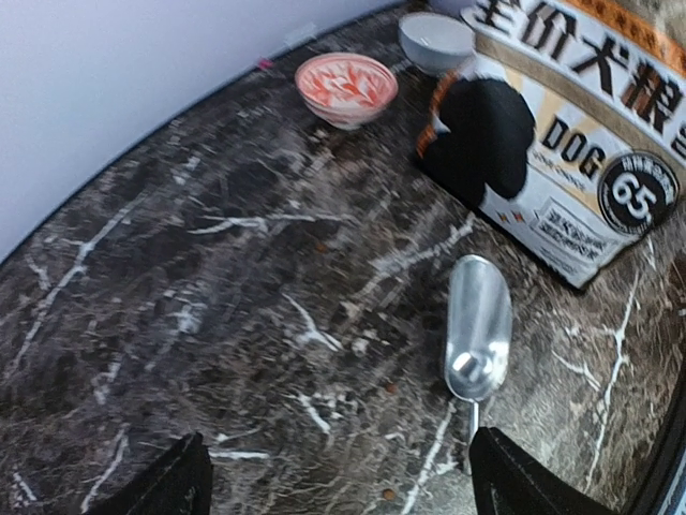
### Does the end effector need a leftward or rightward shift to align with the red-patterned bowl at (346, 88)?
Going by the photo, right.

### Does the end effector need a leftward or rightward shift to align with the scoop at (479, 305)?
Going by the photo, right.

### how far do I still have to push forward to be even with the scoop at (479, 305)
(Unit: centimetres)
It's 17.5 cm.

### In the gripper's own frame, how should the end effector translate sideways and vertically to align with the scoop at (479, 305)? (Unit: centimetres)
Move 11.2 cm right and 5.8 cm down.

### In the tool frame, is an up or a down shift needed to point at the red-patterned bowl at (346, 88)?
You'd move up.

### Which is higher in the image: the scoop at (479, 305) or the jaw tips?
The scoop at (479, 305) is higher in the image.

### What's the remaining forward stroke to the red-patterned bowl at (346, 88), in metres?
It's 0.429 m.

